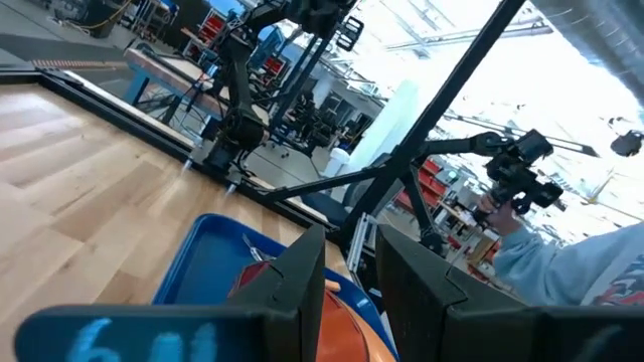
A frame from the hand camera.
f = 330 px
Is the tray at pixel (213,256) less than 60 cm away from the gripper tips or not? yes
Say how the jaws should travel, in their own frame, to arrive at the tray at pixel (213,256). left by 17.6 cm / down by 21.2 cm / forward by 32.2 cm
